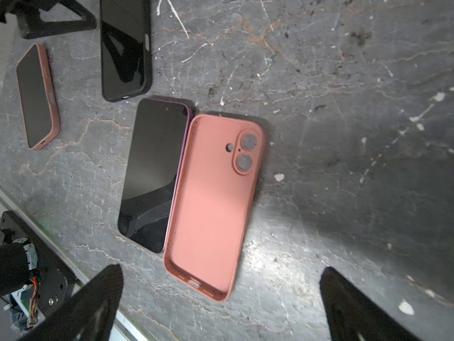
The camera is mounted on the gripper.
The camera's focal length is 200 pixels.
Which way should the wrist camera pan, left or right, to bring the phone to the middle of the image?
left

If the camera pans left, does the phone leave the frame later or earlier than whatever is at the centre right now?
later

